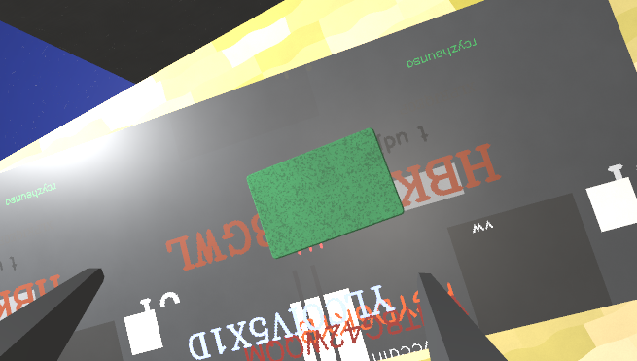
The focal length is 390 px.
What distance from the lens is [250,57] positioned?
0.32 metres

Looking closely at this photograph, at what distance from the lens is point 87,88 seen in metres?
1.34

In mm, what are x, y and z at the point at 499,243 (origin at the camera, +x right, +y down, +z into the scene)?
(132, 46, 279)

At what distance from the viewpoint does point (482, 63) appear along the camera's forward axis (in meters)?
0.29

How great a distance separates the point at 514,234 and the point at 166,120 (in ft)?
0.96

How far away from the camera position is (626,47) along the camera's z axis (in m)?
0.27

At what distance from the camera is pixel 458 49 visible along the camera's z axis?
29.2 centimetres

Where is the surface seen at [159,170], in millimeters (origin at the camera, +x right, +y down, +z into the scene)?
(-136, -8, 333)

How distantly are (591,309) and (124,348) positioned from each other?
0.36 m

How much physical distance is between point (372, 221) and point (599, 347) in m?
0.18

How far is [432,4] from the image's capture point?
0.30 metres

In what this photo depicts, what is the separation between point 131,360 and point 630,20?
467 mm

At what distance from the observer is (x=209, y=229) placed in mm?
321

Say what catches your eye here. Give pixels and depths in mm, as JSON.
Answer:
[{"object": "sponge", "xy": [325, 194], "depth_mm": 267}]

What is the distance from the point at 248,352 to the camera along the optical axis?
309mm
